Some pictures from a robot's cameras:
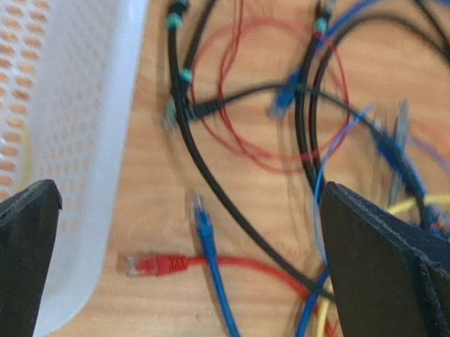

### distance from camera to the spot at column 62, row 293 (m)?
0.224 m.

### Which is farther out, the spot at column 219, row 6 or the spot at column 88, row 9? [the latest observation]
The spot at column 219, row 6.

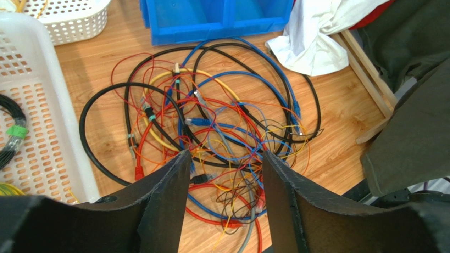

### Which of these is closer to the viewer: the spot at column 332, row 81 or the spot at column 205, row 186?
The spot at column 205, row 186.

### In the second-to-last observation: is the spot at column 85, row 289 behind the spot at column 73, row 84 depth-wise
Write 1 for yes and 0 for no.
0

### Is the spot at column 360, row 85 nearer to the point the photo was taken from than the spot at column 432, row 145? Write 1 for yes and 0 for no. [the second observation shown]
0

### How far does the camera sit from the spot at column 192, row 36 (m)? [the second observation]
0.456 m.

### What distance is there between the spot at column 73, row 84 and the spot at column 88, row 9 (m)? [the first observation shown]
0.048 m.

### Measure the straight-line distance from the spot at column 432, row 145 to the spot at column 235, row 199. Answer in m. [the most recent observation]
0.361 m.

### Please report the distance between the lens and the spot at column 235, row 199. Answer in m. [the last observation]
0.413 m.

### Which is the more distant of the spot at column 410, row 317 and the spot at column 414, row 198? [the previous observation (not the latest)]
The spot at column 414, row 198.

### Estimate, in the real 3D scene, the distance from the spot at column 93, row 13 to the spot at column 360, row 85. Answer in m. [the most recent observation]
0.615 m.

